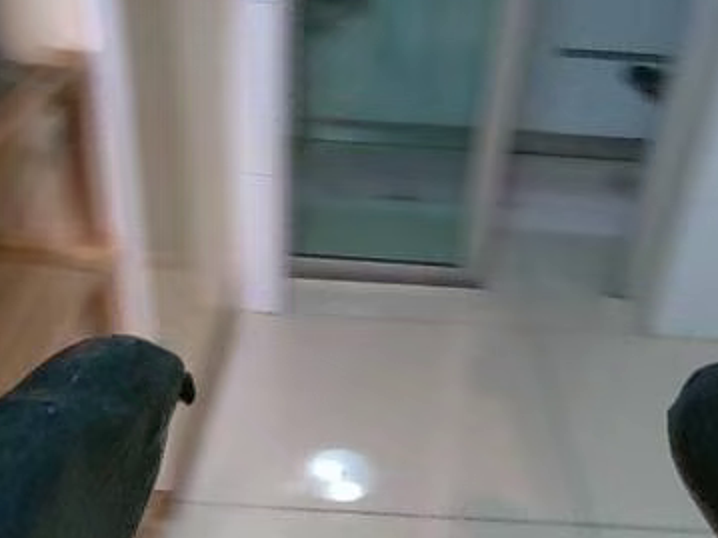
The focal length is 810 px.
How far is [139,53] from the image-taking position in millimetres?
749

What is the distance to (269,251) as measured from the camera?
1329 mm

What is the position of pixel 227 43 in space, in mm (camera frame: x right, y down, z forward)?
(-177, -302, 1109)

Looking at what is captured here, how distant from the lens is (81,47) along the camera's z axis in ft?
2.264

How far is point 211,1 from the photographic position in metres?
1.004

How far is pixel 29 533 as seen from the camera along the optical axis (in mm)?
62

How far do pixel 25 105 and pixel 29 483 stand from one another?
0.585 metres

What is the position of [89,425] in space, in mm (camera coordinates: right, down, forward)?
(-25, 14, 75)

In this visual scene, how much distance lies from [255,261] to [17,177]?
61.5cm

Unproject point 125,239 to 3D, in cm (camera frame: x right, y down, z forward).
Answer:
(-22.5, -2.8, 78.6)

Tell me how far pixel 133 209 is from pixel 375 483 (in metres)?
0.497

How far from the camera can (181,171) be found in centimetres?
92.1

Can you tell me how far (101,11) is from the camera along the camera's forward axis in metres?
0.677

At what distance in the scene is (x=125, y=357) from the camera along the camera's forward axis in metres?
0.090

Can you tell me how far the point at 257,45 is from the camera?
117.6 centimetres
